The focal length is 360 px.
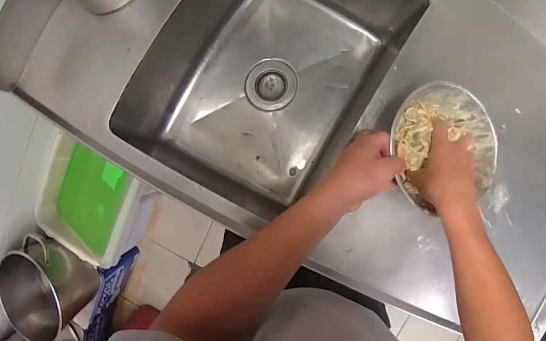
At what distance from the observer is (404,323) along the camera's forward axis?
1.309 metres

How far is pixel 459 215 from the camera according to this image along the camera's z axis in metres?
0.365

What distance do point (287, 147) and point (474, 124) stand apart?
0.420 metres

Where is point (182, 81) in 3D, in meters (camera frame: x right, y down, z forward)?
(-0.210, -0.197, 0.761)

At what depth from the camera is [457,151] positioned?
41.2 centimetres

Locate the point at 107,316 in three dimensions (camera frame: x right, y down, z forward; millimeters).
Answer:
(-775, 585, 1348)

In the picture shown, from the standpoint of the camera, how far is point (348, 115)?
2.471 ft

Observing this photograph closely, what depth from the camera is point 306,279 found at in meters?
0.511

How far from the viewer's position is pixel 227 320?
0.343m

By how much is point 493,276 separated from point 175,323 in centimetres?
35.8

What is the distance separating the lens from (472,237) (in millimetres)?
352

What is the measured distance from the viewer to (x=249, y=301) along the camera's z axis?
0.345m

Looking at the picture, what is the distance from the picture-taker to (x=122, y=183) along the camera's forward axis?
0.879 meters

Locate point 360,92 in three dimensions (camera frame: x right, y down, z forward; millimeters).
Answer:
(183, -172, 741)
